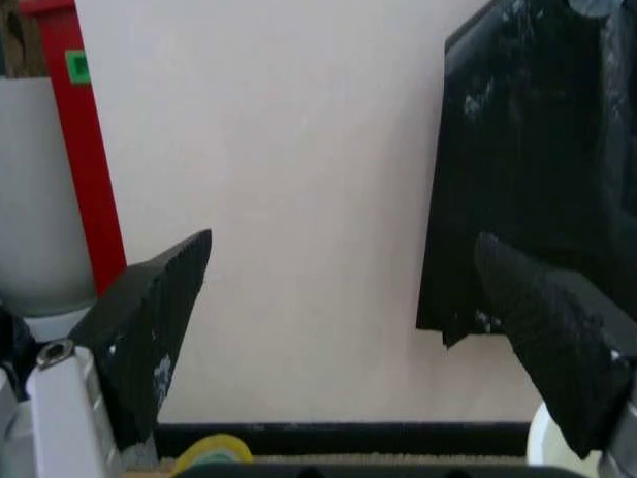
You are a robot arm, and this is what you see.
Can you tell how far pixel (x=566, y=125) is from the camera, in mm? Number only.
=> 381
What's the camera depth reading for pixel (x=229, y=86), in mm? Number only.
=> 445
Depth estimate for pixel (x=631, y=296), please. [mm] Number only.
=> 431
Of pixel (x=25, y=61) and pixel (x=226, y=405), is the latter farther from the camera? Answer yes or no.
=> No
How far off is pixel (x=258, y=183) from whoever took this picture, in mm? Number only.
=> 478
How far away from the viewer does pixel (x=395, y=35) sit, in mm? Number only.
=> 423
How distant is pixel (x=229, y=86) from pixel (x=226, y=405), in mm? Number only.
=> 399
